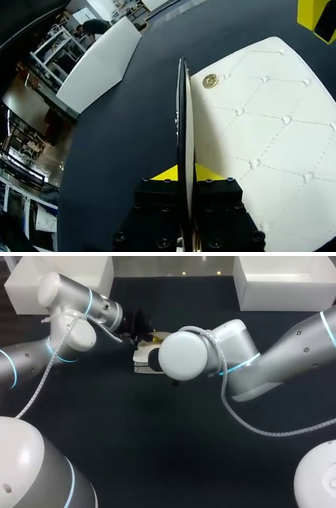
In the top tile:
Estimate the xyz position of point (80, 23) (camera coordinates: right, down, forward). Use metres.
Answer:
(-2.832, -3.025, 3.454)

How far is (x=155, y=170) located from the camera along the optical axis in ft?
0.72

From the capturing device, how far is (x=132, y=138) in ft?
0.95

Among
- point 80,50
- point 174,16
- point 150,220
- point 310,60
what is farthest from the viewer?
point 80,50

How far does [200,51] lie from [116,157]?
28.2cm

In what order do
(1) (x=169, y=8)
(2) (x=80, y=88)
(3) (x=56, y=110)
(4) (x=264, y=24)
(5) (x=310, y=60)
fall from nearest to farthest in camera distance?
(5) (x=310, y=60) < (4) (x=264, y=24) < (2) (x=80, y=88) < (1) (x=169, y=8) < (3) (x=56, y=110)

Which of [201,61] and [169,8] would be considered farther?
[169,8]

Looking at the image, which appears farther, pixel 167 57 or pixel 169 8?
pixel 169 8

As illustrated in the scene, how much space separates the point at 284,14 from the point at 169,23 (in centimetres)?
49.9

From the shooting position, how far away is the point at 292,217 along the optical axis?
8.7 cm

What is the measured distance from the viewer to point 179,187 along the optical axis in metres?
0.09

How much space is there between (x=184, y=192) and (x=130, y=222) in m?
0.04

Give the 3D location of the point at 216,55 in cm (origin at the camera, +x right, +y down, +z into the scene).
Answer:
(9.2, -13.6, 26.6)

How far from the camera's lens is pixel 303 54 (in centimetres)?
14.7

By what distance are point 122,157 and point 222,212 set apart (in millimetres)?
240

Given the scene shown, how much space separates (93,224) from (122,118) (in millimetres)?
247

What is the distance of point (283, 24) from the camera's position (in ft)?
0.64

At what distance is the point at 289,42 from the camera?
17.2 centimetres

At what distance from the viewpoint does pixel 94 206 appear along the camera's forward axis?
262 mm

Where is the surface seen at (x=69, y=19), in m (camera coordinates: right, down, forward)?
(-3.208, -3.099, 3.202)

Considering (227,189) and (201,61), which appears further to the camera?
(201,61)

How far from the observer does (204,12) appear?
0.43 metres

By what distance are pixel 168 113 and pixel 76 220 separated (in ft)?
1.15
